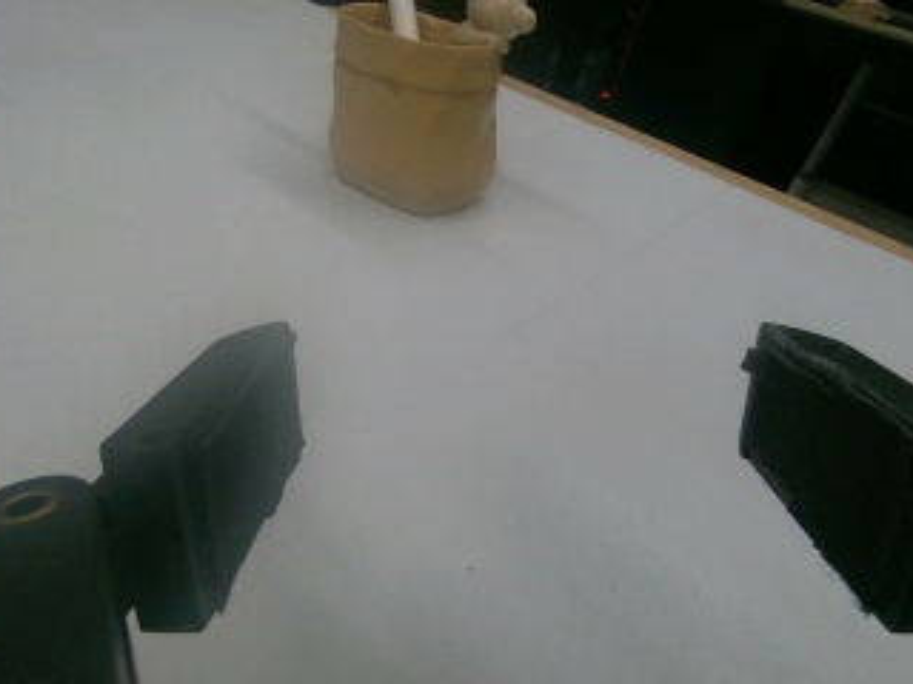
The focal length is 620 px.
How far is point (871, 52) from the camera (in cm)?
94.5
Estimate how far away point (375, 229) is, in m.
0.28
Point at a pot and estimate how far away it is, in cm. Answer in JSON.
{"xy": [415, 106], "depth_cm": 27.0}
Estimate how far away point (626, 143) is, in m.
0.46
